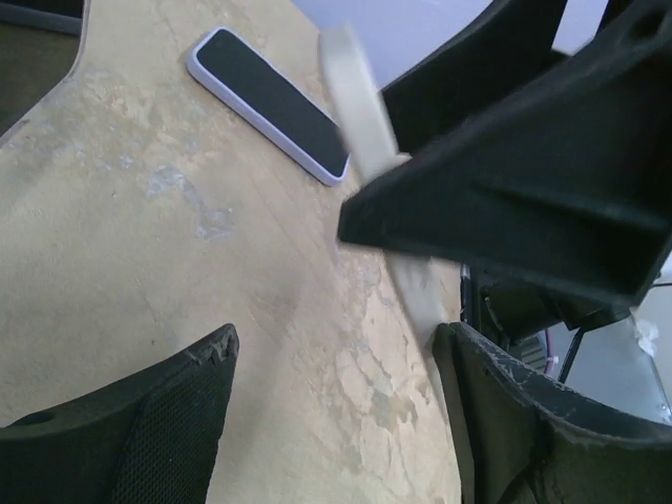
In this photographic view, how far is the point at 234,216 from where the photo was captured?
0.997ft

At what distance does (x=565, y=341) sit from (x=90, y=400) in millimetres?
539

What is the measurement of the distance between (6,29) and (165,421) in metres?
0.11

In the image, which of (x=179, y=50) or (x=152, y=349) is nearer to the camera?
(x=152, y=349)

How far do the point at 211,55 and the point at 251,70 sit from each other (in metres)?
0.04

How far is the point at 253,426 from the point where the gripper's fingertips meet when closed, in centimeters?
12.3

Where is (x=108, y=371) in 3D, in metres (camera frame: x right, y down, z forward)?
(-0.101, 0.053, 0.208)

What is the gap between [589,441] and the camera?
5.6 centimetres

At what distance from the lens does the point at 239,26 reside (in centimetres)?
42.2

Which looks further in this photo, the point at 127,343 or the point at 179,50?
the point at 179,50

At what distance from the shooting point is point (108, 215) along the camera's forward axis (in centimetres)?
24.6

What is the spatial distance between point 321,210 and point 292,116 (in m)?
0.09

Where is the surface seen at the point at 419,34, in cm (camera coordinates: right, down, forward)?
(10.6, -27.6, 56.5)

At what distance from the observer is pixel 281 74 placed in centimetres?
40.5

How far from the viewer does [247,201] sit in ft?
1.05

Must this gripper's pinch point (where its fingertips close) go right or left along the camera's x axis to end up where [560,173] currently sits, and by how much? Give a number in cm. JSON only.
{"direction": "right", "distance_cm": 5.2}

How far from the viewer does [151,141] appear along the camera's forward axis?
289 mm

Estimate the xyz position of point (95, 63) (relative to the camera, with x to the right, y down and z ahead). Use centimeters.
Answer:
(-14.8, -11.6, 28.9)

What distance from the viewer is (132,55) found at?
313mm

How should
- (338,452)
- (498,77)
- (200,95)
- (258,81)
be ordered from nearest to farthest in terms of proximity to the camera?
1. (498,77)
2. (338,452)
3. (200,95)
4. (258,81)

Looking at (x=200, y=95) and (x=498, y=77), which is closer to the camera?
(x=498, y=77)

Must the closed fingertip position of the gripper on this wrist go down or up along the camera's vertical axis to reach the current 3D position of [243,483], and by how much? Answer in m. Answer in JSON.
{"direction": "down", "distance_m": 0.087}

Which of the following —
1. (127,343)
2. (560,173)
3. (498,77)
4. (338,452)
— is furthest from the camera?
(338,452)

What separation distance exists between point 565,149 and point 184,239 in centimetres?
21.9

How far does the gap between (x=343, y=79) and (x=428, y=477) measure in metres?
0.29

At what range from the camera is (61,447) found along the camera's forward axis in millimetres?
66

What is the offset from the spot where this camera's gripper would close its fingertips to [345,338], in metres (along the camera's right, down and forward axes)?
(0.004, 0.035, 0.171)
